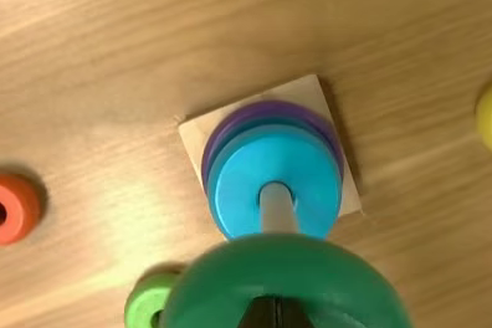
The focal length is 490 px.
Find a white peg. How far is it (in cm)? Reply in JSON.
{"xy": [276, 210], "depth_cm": 18.8}
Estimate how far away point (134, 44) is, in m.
0.284
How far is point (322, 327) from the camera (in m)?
0.099
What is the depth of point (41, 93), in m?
0.289
